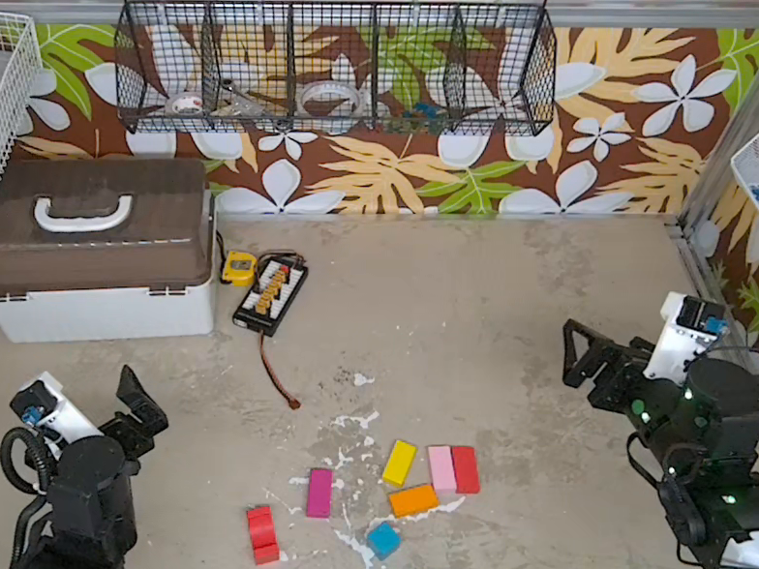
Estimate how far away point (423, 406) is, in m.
1.007
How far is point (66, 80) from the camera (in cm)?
105.7
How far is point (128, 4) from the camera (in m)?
0.922
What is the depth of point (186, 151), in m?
1.158
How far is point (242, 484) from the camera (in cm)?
92.8
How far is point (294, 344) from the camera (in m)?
1.073
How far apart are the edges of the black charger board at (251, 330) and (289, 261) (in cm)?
13.1
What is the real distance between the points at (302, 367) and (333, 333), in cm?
7.8
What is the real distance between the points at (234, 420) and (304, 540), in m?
0.194
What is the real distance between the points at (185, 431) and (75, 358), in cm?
21.1
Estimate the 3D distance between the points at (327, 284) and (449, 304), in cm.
19.5
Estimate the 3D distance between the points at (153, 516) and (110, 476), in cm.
29.4
